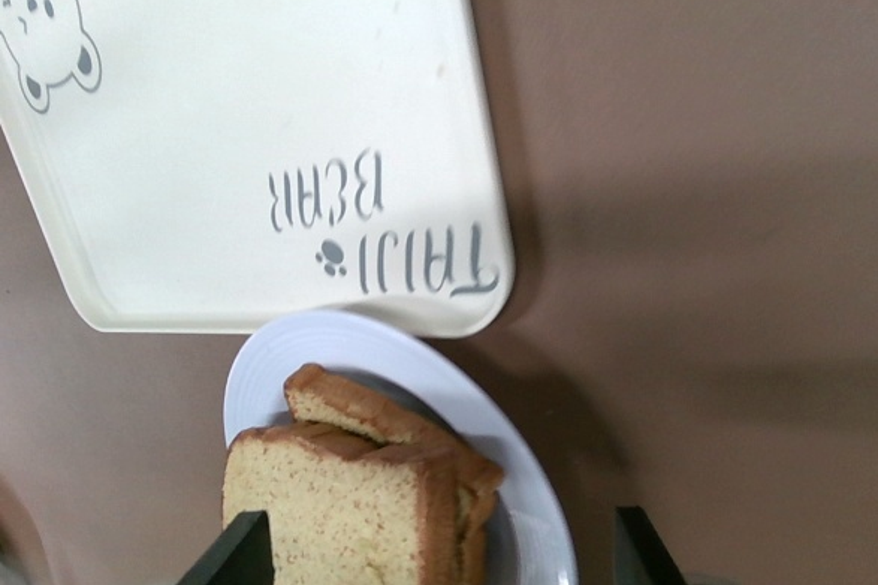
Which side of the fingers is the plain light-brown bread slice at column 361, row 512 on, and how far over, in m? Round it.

0.04 to the left

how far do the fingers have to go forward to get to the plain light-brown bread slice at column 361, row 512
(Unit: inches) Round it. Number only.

3

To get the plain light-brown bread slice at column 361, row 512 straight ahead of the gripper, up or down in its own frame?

down

